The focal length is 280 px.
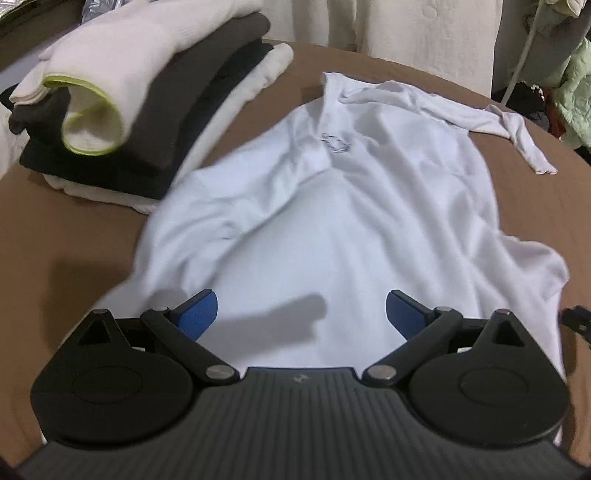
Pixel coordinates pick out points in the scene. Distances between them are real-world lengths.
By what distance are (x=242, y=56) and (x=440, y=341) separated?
0.388m

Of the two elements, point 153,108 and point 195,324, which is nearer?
point 195,324

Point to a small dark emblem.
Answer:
(335, 141)

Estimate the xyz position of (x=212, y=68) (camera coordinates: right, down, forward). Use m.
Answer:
(-0.087, -0.179, 0.225)

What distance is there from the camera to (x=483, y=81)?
2.011ft

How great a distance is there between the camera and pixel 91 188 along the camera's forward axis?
0.238m

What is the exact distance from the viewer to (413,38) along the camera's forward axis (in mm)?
587

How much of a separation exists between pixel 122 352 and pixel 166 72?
0.710ft

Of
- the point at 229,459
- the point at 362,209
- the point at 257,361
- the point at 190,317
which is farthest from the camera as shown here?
the point at 362,209

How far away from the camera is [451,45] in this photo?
0.571 meters

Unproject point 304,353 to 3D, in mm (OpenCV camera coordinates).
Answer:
(4, 74, 180)

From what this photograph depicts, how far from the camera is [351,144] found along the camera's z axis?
0.293 metres

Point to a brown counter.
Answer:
[74,229]

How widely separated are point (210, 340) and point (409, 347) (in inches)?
5.82

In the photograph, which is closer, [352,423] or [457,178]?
[352,423]

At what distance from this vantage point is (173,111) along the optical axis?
199 millimetres

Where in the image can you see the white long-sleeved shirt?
[332,206]

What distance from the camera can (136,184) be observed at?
22.4cm

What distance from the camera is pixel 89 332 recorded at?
77mm

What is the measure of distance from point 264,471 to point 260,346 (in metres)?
0.149
